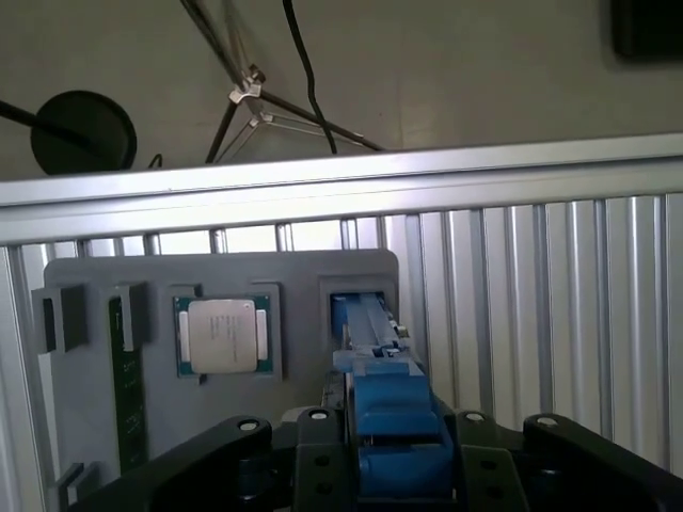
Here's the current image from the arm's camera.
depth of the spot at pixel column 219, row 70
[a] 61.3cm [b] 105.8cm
b
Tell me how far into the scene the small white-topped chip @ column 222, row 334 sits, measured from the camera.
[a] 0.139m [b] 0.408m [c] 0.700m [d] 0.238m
d
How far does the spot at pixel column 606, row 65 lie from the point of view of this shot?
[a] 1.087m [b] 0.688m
a
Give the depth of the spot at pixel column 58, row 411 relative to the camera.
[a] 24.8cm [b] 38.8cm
a
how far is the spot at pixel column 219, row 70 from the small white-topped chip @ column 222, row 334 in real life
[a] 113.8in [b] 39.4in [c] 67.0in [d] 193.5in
b
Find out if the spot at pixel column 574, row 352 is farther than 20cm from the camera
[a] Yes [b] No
a
